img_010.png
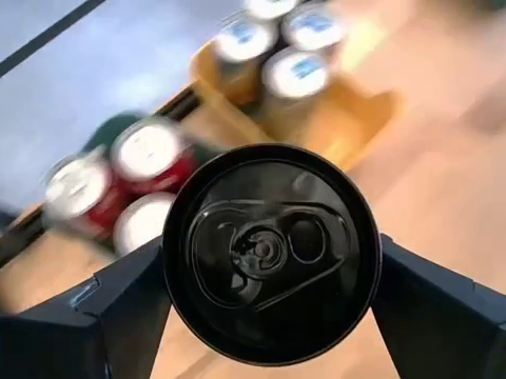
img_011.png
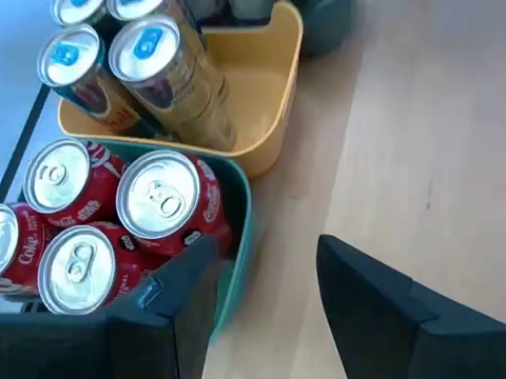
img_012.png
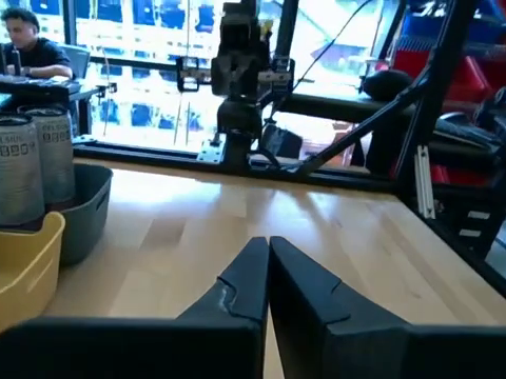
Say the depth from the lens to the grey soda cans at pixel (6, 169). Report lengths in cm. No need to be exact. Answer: 33 centimeters
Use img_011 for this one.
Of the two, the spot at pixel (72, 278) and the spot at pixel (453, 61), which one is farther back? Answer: the spot at pixel (453, 61)
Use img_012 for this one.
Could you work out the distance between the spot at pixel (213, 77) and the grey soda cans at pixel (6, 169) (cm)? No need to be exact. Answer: 30 centimeters
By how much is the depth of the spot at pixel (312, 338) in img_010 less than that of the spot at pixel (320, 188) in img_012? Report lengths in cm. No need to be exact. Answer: 61 centimeters
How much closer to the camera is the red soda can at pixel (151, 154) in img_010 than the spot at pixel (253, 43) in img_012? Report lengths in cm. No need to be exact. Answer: 24 centimeters
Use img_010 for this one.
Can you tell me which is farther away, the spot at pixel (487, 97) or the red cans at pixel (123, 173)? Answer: the spot at pixel (487, 97)
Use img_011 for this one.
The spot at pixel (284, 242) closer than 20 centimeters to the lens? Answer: no
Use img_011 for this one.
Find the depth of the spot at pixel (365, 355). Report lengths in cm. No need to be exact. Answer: 7 centimeters
